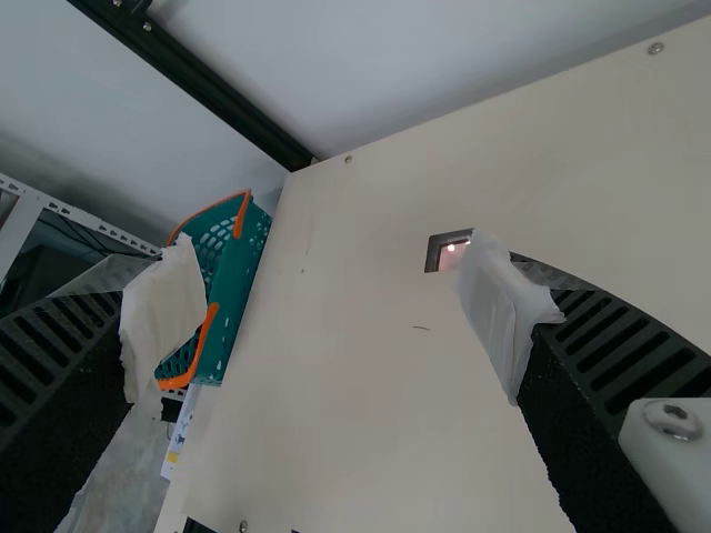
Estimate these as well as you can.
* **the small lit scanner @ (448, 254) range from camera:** 0.522 meters
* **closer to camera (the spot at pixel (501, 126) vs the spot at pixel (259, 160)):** the spot at pixel (501, 126)
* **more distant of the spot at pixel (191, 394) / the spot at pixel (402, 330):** the spot at pixel (191, 394)
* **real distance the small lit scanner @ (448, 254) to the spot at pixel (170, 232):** 1.188 meters
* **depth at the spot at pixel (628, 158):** 0.422 meters
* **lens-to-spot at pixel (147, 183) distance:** 1.153 meters
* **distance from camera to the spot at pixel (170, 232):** 1.453 meters
